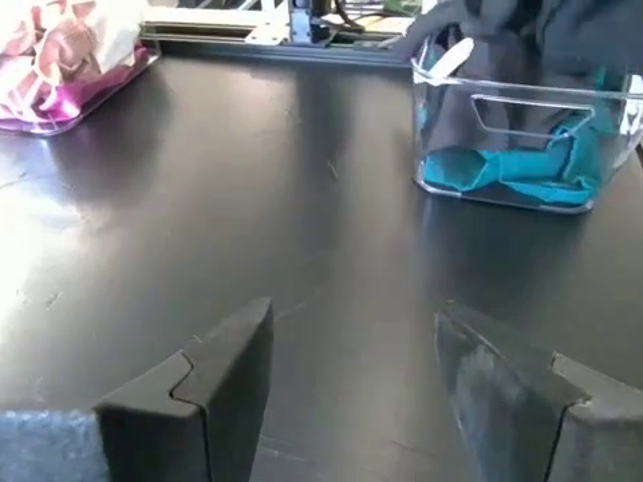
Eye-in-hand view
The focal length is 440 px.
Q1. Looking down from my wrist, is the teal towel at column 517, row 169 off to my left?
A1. no

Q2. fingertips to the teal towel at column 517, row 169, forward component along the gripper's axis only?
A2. Approx. 0.229 metres.

